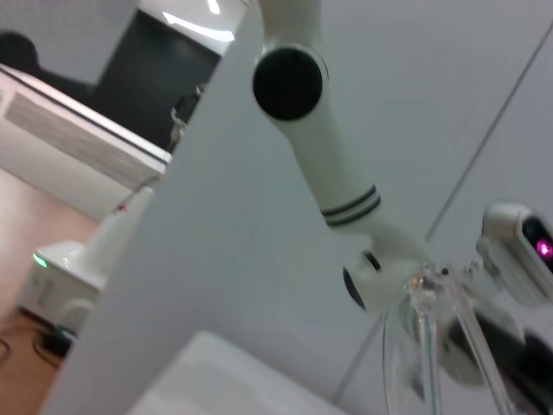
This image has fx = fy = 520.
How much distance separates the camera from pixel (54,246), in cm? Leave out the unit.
247.8
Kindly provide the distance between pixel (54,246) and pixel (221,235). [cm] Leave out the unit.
193.7
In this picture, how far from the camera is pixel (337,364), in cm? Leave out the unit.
79.0
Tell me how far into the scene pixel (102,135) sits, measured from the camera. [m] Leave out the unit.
4.954
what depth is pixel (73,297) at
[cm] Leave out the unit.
229.1
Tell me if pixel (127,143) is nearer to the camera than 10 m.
yes
